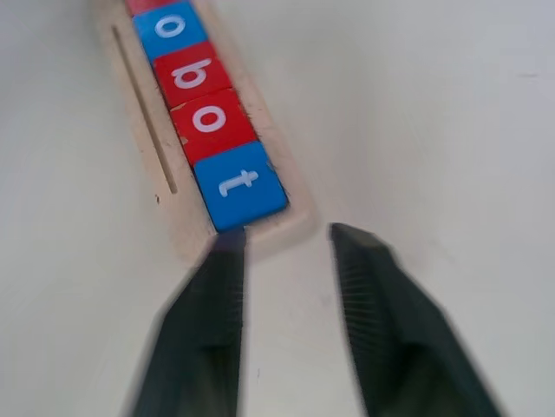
What would you say the width of the small blue square tile at (241, 188) is?

29 mm

